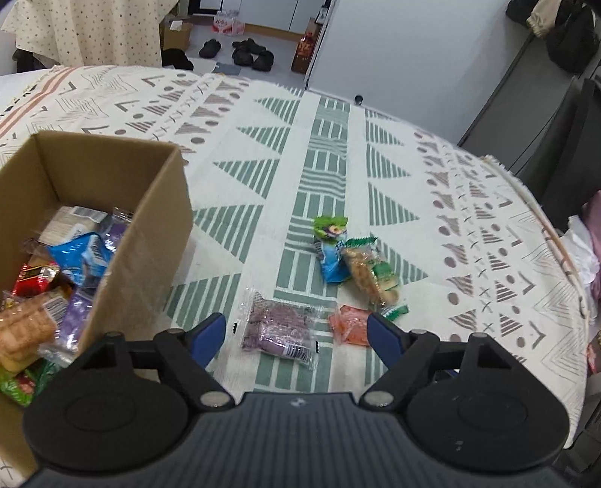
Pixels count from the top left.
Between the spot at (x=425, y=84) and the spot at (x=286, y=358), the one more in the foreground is the spot at (x=286, y=358).
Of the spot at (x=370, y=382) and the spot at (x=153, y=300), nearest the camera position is the spot at (x=153, y=300).
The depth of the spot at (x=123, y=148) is 15.1 centimetres.
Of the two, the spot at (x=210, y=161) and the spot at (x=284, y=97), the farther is the spot at (x=284, y=97).
